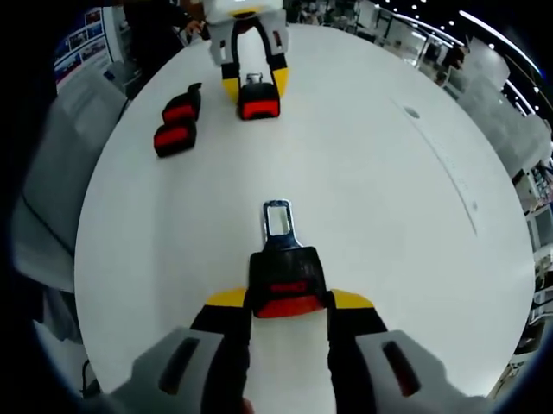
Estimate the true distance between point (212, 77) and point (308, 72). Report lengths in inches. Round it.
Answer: My estimate is 8 in.
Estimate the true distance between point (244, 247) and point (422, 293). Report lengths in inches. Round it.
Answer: My estimate is 7 in.
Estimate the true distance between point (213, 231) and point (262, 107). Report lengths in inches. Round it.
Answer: My estimate is 6 in.
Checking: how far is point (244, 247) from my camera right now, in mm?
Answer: Point (244, 247) sits about 144 mm away.
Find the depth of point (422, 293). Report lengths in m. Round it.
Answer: It's 0.13 m away.
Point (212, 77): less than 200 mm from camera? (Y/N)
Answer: N
